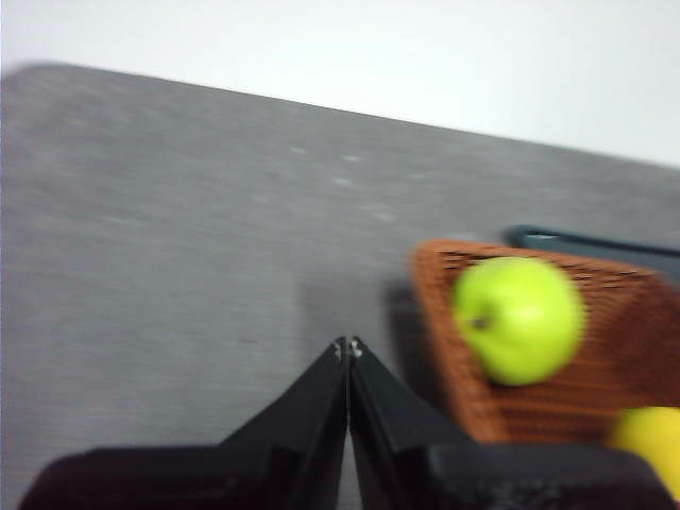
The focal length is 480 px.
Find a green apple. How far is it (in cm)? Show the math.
Position in the image: (517, 307)
Opposite edges: (491, 259), (552, 373)
Size in pixels = sqrt((552 - 491)^2 + (373 - 259)^2) = 129 px
True size ≈ 7.0 cm
Distance = focal length * true size / size in pixels = 480 * 7.0 / 129 = 26.0 cm
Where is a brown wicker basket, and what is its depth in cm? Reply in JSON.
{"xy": [624, 367], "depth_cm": 33.7}
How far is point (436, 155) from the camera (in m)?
0.666
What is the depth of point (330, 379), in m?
0.104
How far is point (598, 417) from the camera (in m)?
0.288
